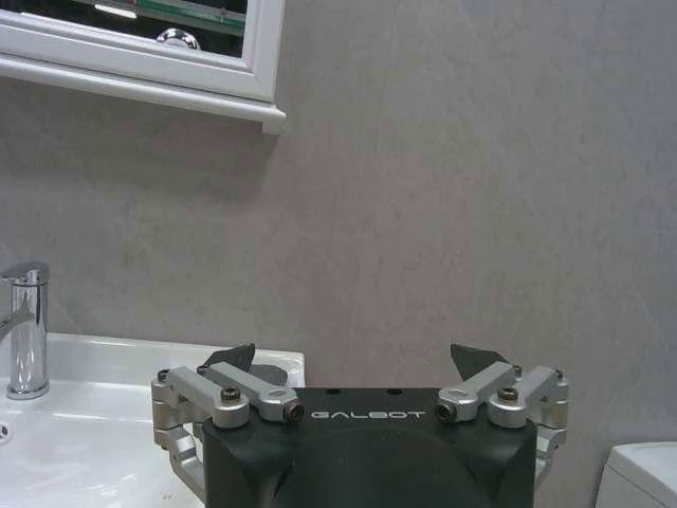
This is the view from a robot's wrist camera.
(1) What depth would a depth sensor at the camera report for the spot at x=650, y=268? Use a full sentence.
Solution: The photo places the spot at x=650, y=268 at a depth of 81.4 centimetres.
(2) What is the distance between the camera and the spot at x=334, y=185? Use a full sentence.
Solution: The photo places the spot at x=334, y=185 at a depth of 69.7 centimetres.
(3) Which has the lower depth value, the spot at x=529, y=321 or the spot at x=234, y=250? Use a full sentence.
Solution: In this photo, of the spot at x=529, y=321 and the spot at x=234, y=250, the one closer to the camera is the spot at x=234, y=250.
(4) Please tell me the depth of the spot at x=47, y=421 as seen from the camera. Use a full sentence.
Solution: The distance from the camera to the spot at x=47, y=421 is 54.8 centimetres.
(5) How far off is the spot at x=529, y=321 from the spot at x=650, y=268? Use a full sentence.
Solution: The 3D distance between the spot at x=650, y=268 and the spot at x=529, y=321 comes to 27.4 centimetres.
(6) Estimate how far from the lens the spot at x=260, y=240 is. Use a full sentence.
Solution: The photo places the spot at x=260, y=240 at a depth of 68.9 centimetres.
